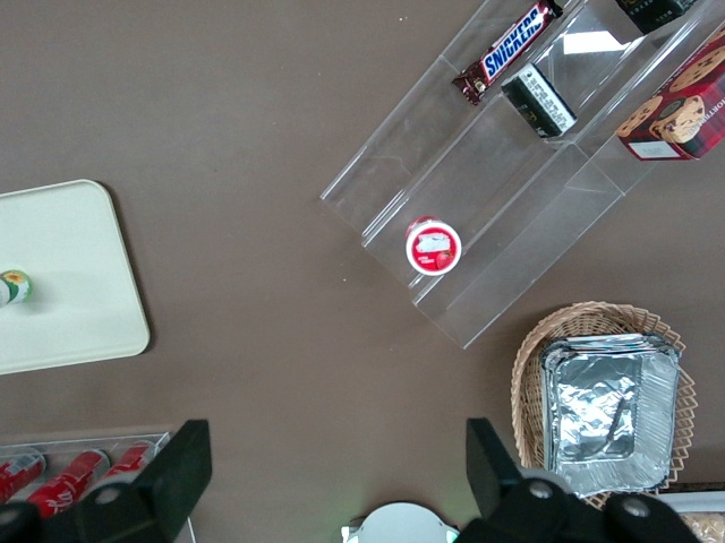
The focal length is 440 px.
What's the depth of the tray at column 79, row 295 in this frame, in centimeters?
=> Maybe 64.9 cm.
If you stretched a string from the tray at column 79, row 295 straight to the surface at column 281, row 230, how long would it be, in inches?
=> Around 12.9 in, point to point.
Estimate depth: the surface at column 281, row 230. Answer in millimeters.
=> The surface at column 281, row 230 sits about 613 mm away.
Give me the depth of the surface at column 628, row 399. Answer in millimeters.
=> Estimated at 570 mm.
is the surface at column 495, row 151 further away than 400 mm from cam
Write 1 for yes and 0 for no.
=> 1
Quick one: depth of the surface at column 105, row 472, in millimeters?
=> The depth is 677 mm.
